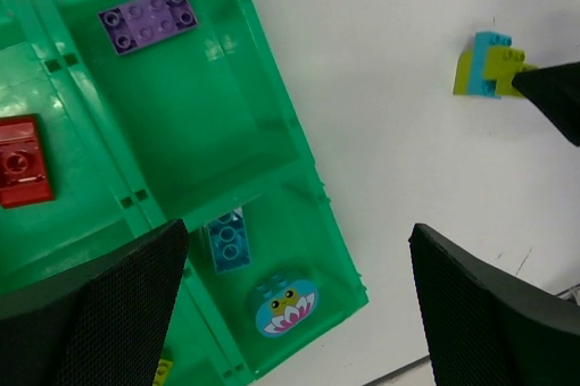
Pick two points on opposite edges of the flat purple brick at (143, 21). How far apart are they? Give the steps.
Actual size ≈ 6.2 cm
Edges: (108, 35), (188, 4)
Apparent size = sqrt((188 - 108)^2 + (35 - 4)^2) = 86 px
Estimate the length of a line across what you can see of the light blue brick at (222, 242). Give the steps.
Actual size ≈ 3.0 cm
Edges: (210, 245), (246, 237)
Apparent size = sqrt((246 - 210)^2 + (245 - 237)^2) = 37 px
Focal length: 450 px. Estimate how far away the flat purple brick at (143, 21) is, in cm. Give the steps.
Depth = focal length * actual size / apparent size = 450 * 6.2 / 86 = 32.4 cm
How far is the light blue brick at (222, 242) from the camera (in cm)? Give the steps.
Depth = focal length * actual size / apparent size = 450 * 3.0 / 37 = 36.5 cm
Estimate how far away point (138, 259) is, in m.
0.110
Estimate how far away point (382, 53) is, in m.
0.429
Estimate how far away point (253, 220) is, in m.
0.397
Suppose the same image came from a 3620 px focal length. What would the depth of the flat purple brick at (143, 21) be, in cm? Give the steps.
Depth = focal length * actual size / apparent size = 3620 * 6.2 / 86 = 261.0 cm
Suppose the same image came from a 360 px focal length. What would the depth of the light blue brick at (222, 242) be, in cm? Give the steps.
Depth = focal length * actual size / apparent size = 360 * 3.0 / 37 = 29.2 cm
